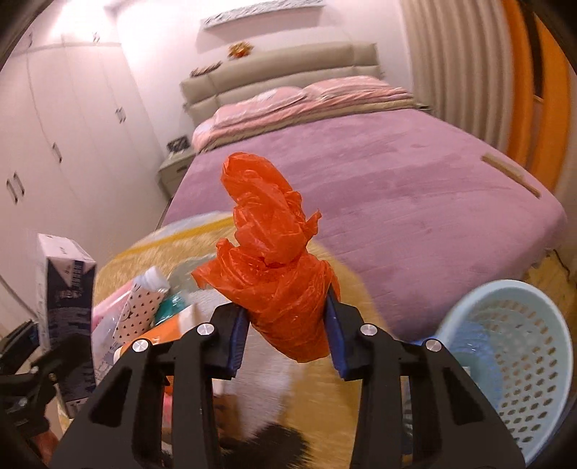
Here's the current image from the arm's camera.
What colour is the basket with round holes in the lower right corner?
White

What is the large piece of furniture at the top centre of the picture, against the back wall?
A bed

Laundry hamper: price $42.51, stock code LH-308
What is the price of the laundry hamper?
$42.51

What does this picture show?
A black gripper holds up a crumpled orange plastic bag in a bedroom, with a made bed behind it, a cluttered surface at the lower left and a round-holed basket at the lower right.

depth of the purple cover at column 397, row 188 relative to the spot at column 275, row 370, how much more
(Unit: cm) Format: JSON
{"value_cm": 47.5}

